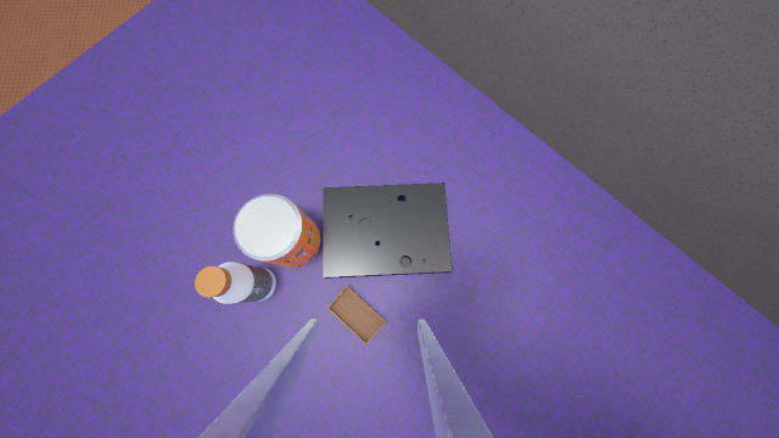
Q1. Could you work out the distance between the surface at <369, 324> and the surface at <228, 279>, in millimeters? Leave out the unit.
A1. 188

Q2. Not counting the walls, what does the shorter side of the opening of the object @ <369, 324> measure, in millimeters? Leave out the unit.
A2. 34

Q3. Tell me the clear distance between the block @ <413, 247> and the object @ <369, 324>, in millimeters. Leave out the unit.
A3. 11

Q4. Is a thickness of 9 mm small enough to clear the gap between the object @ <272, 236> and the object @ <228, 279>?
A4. yes

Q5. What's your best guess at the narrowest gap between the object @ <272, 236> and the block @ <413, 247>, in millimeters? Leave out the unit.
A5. 8

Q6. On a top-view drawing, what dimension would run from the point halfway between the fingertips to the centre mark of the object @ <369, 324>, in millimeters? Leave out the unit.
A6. 34

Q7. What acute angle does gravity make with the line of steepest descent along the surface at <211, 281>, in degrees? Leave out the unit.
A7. 90

